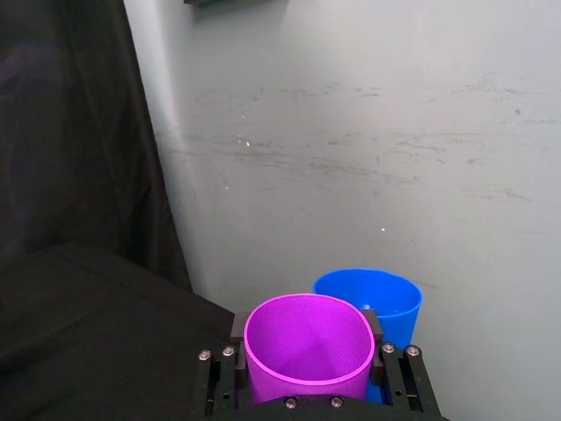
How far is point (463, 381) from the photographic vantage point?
63.2 cm

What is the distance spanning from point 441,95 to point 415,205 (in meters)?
0.179

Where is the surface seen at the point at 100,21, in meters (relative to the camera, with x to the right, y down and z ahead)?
(-0.374, -0.395, 0.713)

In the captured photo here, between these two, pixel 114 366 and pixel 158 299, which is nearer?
pixel 114 366

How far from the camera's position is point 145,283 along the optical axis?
0.582m

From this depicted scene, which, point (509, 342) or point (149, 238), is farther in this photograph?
point (149, 238)

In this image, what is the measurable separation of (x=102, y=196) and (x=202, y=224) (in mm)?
284

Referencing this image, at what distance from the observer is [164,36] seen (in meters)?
0.839

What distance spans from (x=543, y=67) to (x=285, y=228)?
526 millimetres

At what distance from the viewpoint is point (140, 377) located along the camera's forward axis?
1.264ft

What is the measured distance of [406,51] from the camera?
0.518 metres

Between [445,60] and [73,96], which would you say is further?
[73,96]

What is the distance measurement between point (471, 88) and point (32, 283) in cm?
77.3

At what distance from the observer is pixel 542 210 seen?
47.4cm

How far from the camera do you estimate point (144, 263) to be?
0.884 meters

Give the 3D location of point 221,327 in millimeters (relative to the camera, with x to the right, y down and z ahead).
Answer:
(-78, 156, 461)

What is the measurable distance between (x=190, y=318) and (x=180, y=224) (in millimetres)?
608

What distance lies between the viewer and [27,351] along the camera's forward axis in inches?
17.17

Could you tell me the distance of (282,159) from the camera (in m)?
0.730

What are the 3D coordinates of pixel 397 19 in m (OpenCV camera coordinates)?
(0.176, -0.286, 0.512)

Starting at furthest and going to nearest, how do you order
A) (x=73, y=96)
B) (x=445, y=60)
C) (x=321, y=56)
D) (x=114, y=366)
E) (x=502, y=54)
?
(x=73, y=96), (x=321, y=56), (x=445, y=60), (x=502, y=54), (x=114, y=366)

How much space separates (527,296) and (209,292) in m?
0.830

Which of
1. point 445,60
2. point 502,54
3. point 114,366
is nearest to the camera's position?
point 114,366
